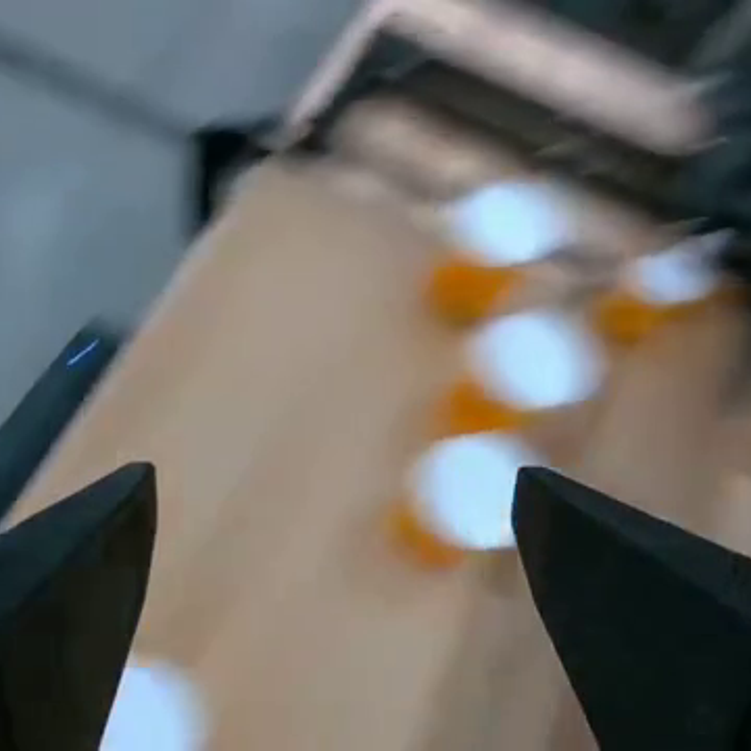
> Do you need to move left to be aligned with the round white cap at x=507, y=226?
no
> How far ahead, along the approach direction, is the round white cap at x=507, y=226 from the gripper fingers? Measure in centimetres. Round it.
To be level with the round white cap at x=507, y=226, the gripper must still advance 20 cm.
